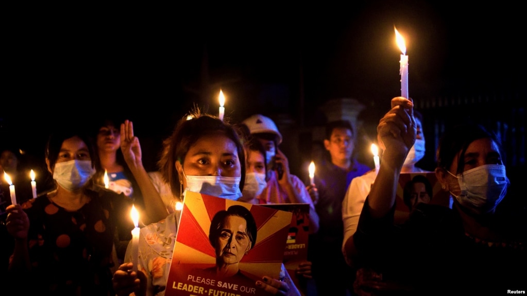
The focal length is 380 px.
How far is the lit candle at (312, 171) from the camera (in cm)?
465.6
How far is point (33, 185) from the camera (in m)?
3.493
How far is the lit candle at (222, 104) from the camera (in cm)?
324.0
